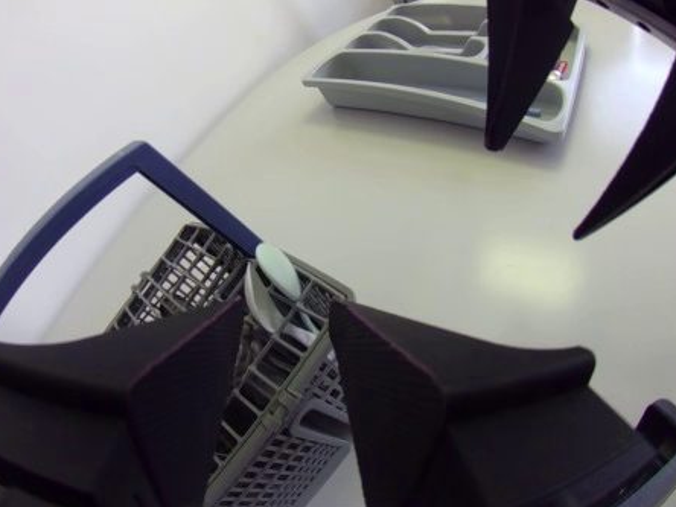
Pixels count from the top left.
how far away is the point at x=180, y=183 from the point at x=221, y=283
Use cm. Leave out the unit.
6.3
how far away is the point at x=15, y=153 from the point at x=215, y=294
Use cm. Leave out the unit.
51.1
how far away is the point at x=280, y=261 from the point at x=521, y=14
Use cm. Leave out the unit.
14.2
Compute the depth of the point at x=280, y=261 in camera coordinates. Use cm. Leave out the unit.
14.7
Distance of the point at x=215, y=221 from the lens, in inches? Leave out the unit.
6.1
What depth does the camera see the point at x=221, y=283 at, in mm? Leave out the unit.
178
